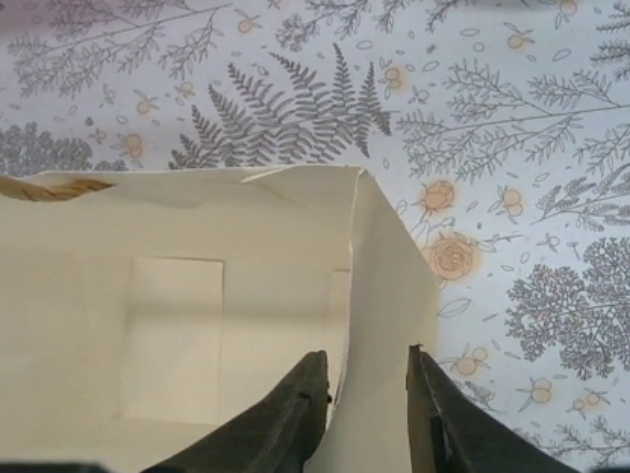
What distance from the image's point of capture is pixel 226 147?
0.41m

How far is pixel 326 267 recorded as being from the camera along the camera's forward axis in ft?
1.22

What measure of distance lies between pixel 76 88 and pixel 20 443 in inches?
9.75

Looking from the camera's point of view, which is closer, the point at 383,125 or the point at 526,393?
the point at 526,393

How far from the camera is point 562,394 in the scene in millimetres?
338

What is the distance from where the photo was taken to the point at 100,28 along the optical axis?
1.451 feet

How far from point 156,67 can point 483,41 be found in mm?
219

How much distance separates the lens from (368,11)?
1.294 ft

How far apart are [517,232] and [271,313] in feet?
0.53

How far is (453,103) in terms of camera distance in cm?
37.4

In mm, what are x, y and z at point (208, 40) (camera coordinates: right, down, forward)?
(-71, -131, 421)

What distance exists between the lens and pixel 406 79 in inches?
15.08

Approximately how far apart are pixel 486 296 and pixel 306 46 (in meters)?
0.20

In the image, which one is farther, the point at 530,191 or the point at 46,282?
the point at 530,191

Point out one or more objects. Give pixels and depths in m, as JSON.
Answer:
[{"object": "paper bag", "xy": [114, 329], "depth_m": 0.380}]

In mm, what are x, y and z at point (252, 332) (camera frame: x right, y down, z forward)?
(-39, 61, 379)

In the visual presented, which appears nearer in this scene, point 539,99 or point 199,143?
point 539,99

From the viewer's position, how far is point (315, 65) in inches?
15.72
